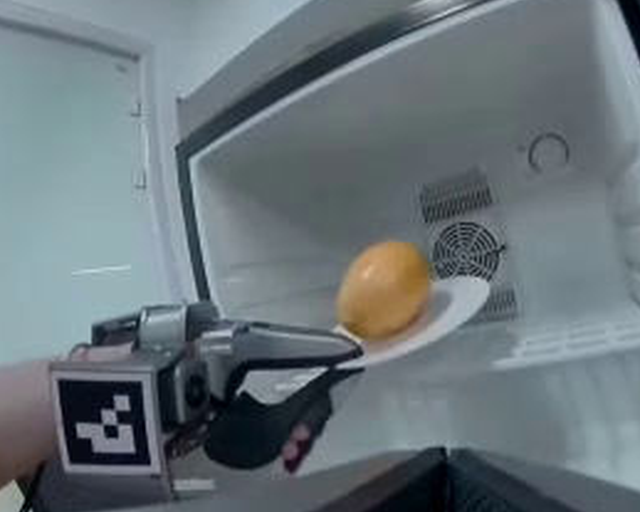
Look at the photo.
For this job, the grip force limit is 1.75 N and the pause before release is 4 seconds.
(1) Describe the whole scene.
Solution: A hand-held gripper with a black and white square marker on it is holding the edge of a white plate. A smooth orange-yellow item sits on the plate, in front of an open, mostly empty white compartment with vents and a round fan grille on its back wall. A pale door or panel is visible on the left.
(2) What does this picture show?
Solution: A gripper holds a white plate with a rounded orange-yellow item on it in front of an open white compartment that looks like the inside of a fridge or freezer.
(3) how far away is the held plate at (443, 317) from the camera in this shot
Solution: 25.0 cm.
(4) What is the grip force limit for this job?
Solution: The grip force limit is 1.75 N.
(5) From the held plate at (443, 317), how far is the spot at (616, 174)?
Solution: 18.6 cm.
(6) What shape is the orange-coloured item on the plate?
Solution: Rounded, like an egg
(7) Is it more than 31 cm from the camera to the spot at (416, 441)?
Solution: Yes.
